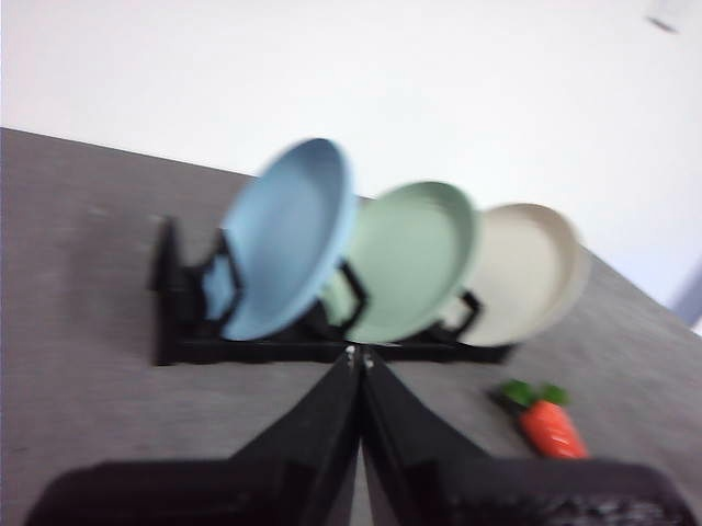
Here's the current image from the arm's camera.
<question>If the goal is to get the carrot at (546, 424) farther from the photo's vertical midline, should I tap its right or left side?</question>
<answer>left</answer>
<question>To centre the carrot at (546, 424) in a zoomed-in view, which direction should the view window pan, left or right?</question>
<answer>right</answer>
